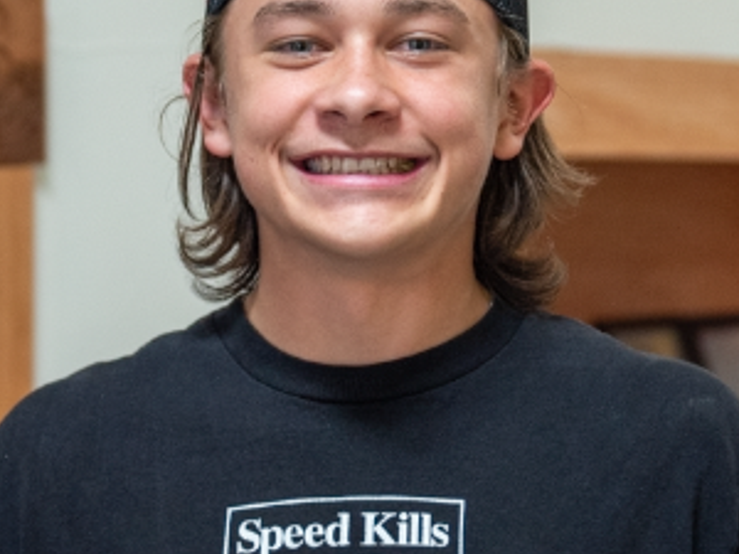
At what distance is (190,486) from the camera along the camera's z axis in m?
1.12

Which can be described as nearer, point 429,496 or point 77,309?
point 429,496

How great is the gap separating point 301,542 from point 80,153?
0.57 meters

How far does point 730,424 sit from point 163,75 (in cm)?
65

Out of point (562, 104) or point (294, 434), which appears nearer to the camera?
point (294, 434)

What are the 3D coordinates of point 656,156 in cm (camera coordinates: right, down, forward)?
(28, -12, 190)

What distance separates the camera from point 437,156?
1109 mm

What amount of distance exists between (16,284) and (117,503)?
42cm

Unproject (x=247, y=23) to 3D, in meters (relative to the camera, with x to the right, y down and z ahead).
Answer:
(-0.07, -0.15, 1.15)

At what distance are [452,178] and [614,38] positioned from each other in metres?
0.82

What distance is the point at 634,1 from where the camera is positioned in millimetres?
1916

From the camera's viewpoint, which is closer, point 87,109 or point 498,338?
point 498,338

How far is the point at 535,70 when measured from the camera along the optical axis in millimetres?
1222

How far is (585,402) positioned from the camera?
114 cm

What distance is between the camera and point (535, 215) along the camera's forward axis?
1260 mm

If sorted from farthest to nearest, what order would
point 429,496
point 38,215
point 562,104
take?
point 562,104 > point 38,215 > point 429,496

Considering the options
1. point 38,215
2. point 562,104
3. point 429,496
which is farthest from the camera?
point 562,104

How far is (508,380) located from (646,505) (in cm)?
11

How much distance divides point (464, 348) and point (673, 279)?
1301mm

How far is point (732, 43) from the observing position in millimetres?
1993

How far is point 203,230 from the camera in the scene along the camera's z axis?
130 cm

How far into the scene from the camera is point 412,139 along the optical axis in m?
1.10

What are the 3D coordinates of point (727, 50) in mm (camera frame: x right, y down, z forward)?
(369, -234, 1988)
